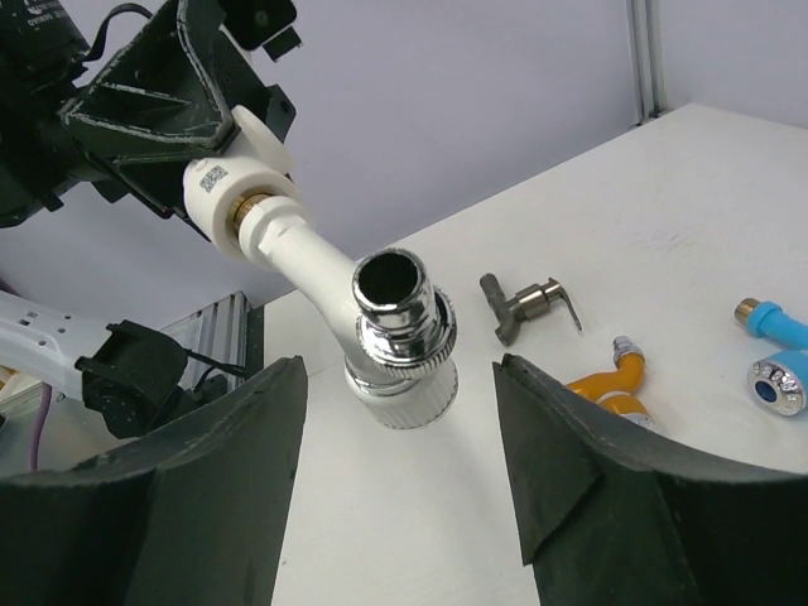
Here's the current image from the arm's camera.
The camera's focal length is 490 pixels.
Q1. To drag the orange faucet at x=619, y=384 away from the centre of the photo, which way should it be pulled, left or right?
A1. right

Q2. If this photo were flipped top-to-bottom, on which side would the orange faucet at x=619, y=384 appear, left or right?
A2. right

